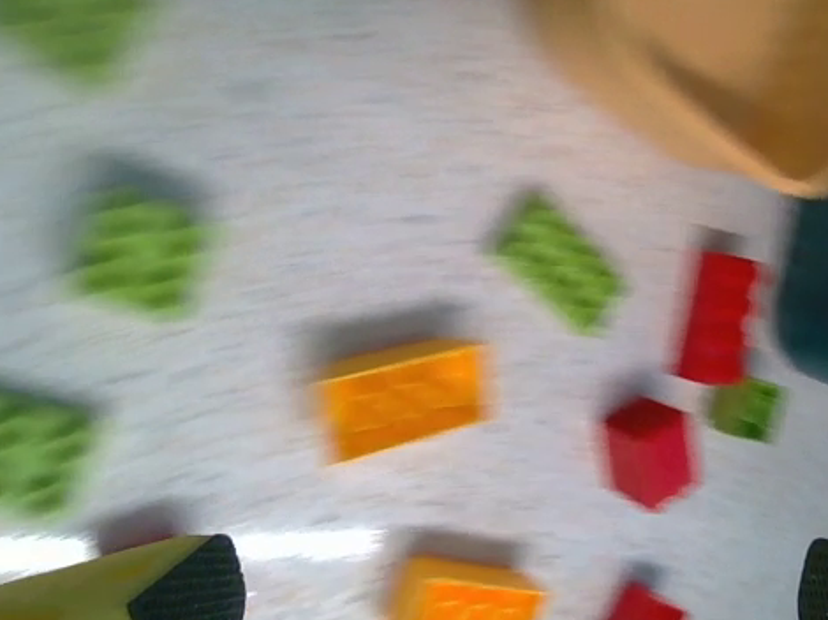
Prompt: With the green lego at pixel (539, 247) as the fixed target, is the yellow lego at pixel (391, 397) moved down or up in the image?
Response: Up

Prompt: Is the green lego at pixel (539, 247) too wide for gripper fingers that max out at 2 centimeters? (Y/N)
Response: Y

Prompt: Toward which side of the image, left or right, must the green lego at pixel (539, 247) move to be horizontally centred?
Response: Left

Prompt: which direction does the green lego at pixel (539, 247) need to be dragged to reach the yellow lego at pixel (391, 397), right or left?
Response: Left

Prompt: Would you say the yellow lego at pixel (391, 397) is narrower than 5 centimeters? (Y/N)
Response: Y

